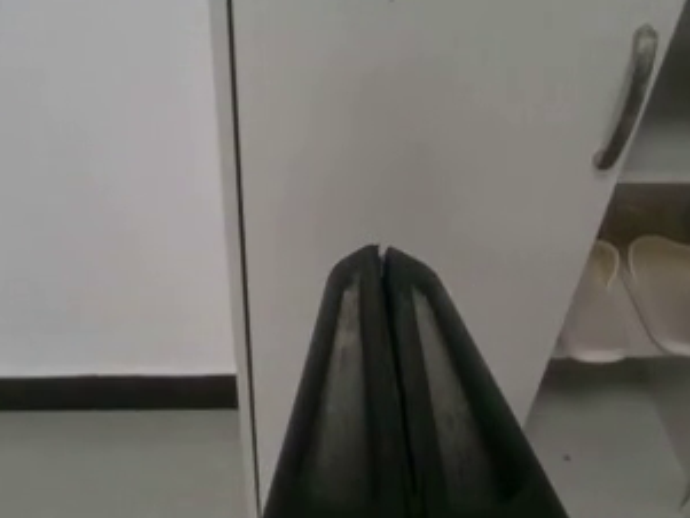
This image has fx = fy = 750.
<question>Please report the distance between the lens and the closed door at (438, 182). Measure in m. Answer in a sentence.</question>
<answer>I'd say 0.428 meters.</answer>
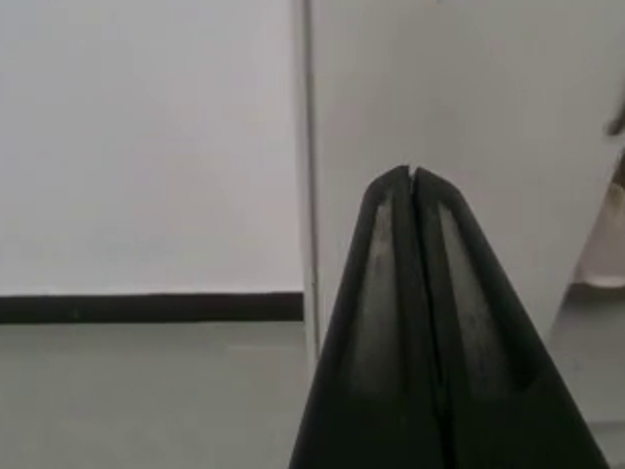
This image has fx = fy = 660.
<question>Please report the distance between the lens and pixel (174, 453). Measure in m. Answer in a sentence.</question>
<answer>I'd say 0.885 meters.</answer>
